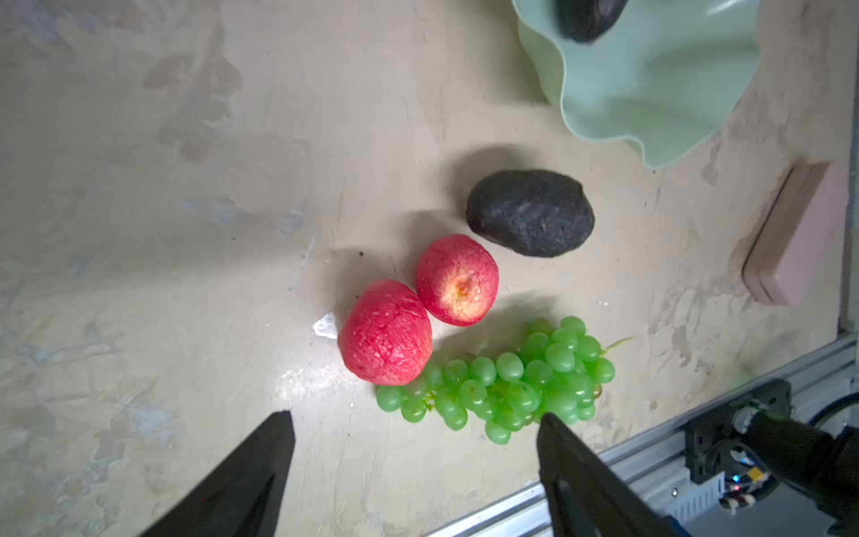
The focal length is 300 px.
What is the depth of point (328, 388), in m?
0.209
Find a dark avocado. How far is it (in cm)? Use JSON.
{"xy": [529, 209], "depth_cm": 18.9}
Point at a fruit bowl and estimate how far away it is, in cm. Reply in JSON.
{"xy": [651, 86], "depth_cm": 25.8}
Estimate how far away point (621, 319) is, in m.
0.297
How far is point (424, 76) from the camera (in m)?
0.214
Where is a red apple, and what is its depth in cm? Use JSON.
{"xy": [457, 269], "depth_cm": 18.0}
